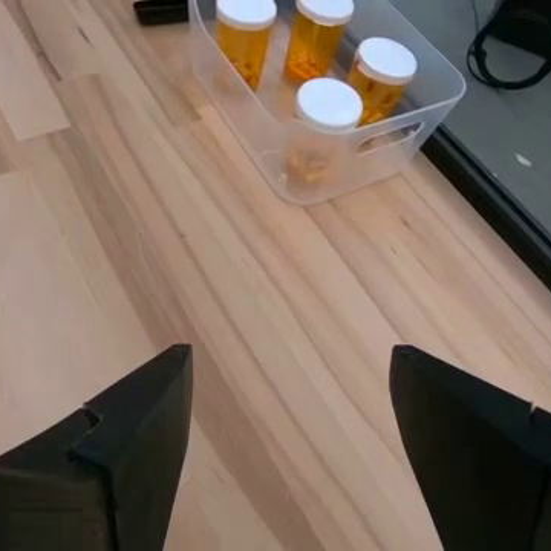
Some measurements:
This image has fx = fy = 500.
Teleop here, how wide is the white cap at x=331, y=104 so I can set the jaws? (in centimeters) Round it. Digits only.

4

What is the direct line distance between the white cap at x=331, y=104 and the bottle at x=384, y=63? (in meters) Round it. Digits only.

0.07

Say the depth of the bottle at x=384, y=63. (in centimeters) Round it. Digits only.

36

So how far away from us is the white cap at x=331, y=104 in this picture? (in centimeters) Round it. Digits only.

32

